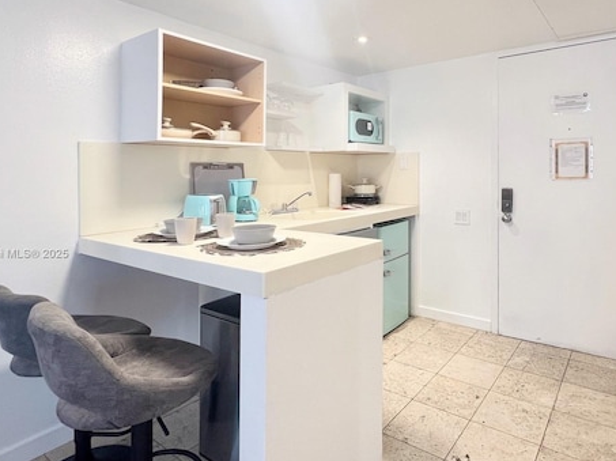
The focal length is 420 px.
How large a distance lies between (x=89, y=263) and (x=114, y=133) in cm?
66

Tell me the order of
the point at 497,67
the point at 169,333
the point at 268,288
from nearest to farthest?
1. the point at 268,288
2. the point at 169,333
3. the point at 497,67

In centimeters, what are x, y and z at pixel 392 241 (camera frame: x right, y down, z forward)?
(66, 9, 322)

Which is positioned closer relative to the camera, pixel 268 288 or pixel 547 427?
pixel 268 288

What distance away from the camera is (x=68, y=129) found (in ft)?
6.61

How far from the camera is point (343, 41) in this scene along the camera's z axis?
2850mm

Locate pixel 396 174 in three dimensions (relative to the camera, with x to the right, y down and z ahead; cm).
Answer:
(78, -48, 365)

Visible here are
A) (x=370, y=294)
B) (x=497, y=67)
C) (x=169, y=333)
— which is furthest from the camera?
(x=497, y=67)

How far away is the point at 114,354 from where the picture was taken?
4.81ft

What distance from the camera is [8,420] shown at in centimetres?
184

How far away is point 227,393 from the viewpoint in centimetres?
167

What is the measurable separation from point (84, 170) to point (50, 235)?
1.13ft

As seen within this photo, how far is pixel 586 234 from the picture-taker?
107 inches

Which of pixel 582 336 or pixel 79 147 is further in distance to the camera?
pixel 582 336

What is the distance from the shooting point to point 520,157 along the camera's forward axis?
9.77ft

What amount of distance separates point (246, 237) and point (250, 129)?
3.82 feet

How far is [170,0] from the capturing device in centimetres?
222

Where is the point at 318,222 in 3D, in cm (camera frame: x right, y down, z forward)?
(7, -4, 245)

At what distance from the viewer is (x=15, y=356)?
155cm

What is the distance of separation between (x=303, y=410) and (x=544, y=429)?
140 centimetres

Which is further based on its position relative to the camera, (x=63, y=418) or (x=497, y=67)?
(x=497, y=67)

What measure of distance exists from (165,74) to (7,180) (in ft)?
3.10

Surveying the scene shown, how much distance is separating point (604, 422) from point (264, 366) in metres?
1.89
